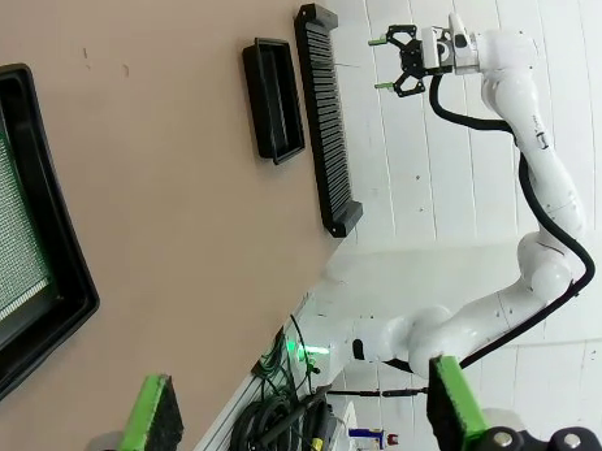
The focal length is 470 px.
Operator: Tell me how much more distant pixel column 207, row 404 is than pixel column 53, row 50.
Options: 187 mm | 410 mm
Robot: 187 mm
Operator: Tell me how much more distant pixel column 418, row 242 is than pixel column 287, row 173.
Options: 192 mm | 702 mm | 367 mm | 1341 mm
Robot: 1341 mm
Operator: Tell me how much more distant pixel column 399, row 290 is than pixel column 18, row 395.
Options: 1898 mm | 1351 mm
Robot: 1898 mm
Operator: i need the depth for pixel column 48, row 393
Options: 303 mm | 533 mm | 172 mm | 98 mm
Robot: 303 mm
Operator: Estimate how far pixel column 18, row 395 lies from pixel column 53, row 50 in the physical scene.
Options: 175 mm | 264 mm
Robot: 264 mm
